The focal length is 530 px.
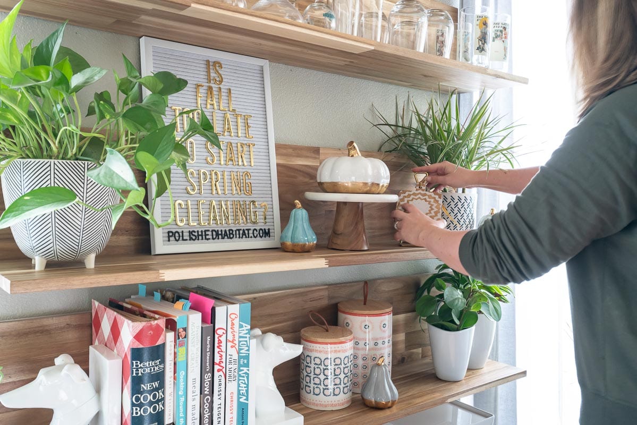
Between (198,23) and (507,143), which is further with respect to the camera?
(507,143)

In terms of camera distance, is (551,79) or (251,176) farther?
(551,79)

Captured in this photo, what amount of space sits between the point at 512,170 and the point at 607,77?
0.49 meters

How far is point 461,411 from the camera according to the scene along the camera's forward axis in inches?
57.7

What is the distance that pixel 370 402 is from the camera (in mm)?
1153

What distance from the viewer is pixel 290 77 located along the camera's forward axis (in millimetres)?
1270

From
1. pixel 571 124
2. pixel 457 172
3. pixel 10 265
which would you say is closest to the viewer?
pixel 10 265

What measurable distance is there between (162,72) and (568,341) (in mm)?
1429

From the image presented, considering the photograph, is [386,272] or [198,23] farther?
[386,272]

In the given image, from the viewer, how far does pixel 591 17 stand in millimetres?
880

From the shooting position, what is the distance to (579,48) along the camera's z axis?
907mm

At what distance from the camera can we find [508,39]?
4.58ft

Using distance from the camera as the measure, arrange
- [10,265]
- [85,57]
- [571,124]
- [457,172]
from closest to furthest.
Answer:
[10,265]
[85,57]
[457,172]
[571,124]

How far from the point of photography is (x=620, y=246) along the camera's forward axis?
2.63 feet

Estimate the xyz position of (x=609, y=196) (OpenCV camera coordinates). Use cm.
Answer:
(41, -2, 75)

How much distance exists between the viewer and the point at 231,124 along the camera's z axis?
1150mm

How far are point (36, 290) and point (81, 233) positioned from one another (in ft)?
0.39

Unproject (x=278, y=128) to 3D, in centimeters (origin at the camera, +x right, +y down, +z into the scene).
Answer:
(-10, -20, 125)

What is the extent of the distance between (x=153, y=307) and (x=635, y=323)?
789 mm

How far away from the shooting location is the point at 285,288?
127cm

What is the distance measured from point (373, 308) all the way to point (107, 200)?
0.69 metres

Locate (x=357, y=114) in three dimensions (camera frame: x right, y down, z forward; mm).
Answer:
(105, -262, 1411)

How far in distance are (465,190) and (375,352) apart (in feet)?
1.64
